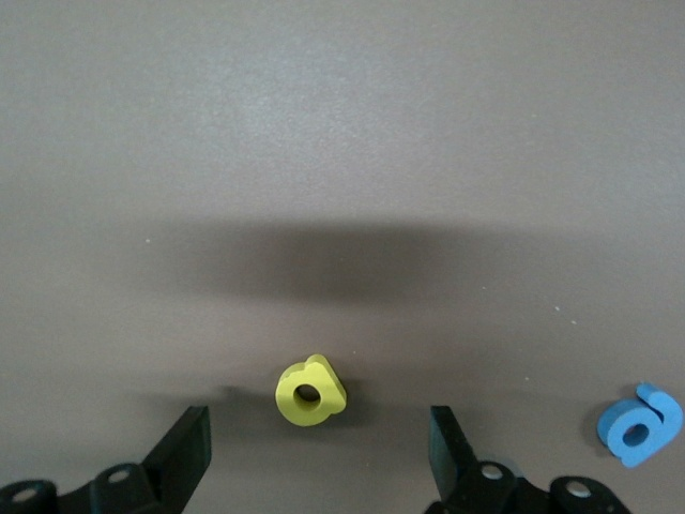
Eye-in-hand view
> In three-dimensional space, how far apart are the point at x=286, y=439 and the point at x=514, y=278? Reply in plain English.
12 cm
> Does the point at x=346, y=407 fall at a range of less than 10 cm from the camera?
no
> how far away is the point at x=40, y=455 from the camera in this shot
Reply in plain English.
17 cm from the camera.
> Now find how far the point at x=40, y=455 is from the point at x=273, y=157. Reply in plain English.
Approximately 16 cm.
